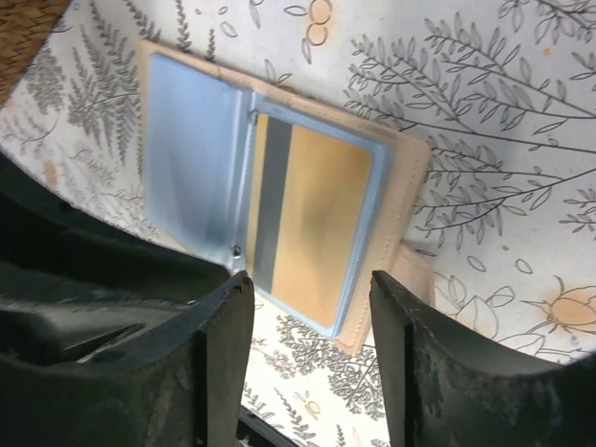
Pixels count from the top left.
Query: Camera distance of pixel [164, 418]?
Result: approximately 64 mm
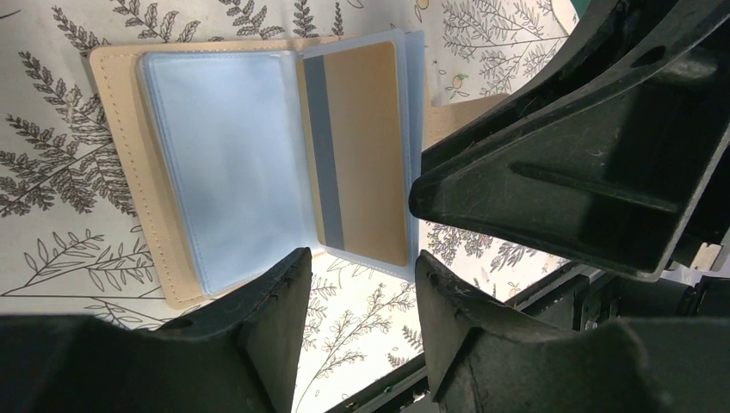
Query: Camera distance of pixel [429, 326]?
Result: approximately 113 mm
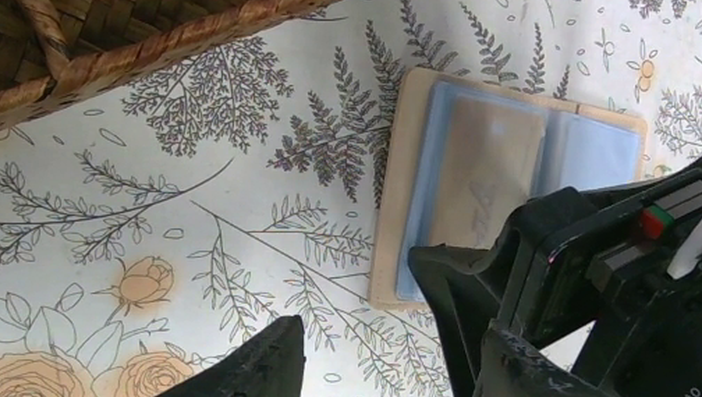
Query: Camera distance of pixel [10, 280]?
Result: approximately 203 mm
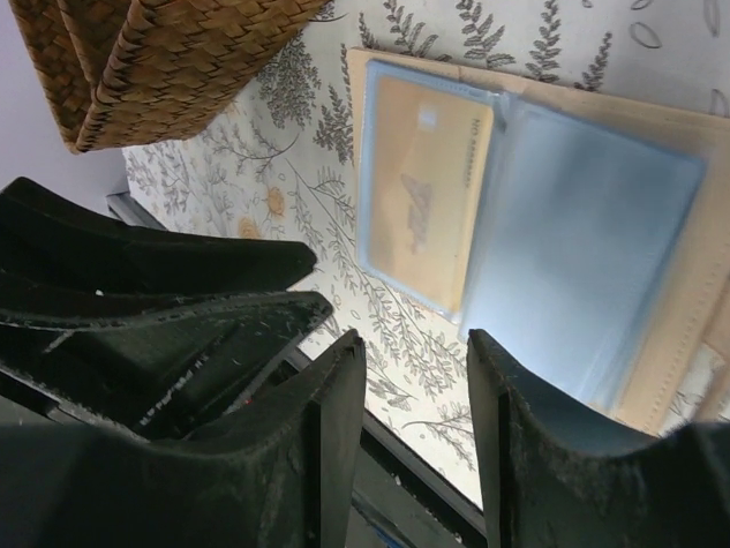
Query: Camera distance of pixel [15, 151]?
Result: approximately 551 mm
